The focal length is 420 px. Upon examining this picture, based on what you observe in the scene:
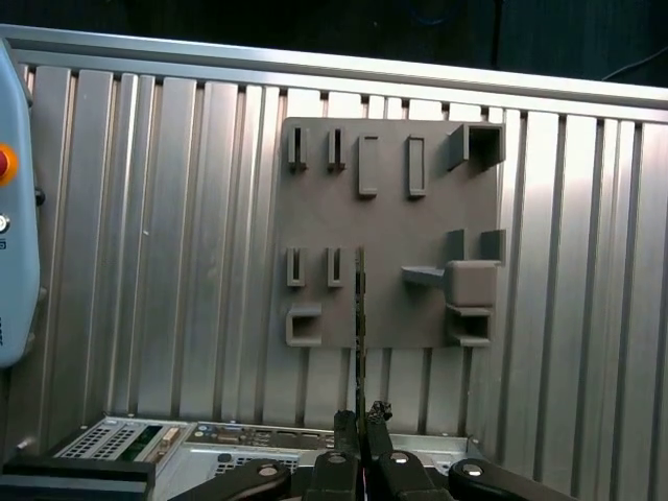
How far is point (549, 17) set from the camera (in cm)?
127.7

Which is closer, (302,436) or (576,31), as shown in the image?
(302,436)

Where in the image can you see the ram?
[361, 323]

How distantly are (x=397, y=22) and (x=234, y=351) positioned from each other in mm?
1203

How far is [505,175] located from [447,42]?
3.399ft

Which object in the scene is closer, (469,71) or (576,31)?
(469,71)

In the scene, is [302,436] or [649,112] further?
[649,112]

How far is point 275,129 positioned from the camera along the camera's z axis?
1.298 feet

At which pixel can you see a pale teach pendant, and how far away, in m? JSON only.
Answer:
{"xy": [16, 240], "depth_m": 0.344}

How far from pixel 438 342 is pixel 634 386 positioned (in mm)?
205

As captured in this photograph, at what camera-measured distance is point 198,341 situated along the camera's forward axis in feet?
1.282

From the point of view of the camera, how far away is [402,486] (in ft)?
0.317

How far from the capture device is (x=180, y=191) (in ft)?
1.280

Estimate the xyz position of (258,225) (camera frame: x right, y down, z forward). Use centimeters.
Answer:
(-7.0, -2.9, 39.3)

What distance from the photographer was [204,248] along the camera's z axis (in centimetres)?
39.1

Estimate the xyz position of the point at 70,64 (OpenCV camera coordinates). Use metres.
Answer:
(-0.247, -0.181, 0.385)

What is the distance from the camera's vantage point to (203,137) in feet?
1.286

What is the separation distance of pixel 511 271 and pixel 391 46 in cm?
105.7

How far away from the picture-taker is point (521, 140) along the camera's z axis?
408 millimetres

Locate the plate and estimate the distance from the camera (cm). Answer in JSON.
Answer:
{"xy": [386, 219], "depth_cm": 39.3}
